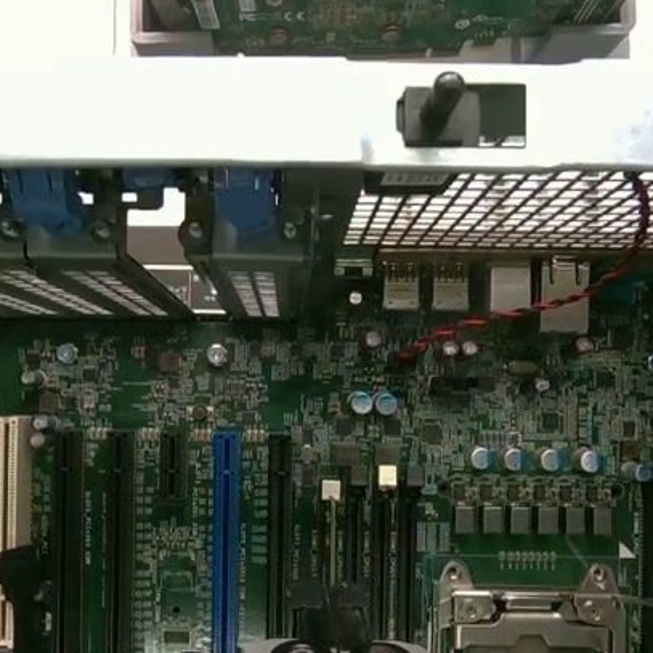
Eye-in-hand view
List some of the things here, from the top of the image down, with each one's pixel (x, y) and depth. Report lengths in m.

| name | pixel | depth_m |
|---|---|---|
| blue plastic clip | [133, 178] | 0.134 |
| blue plastic clip | [244, 198] | 0.125 |
| blue plastic clip | [50, 201] | 0.126 |
| black expansion slot | [174, 445] | 0.240 |
| black expansion slot | [279, 446] | 0.236 |
| black expansion slot | [353, 496] | 0.232 |
| black expansion slot | [382, 506] | 0.242 |
| black expansion slot | [406, 602] | 0.242 |

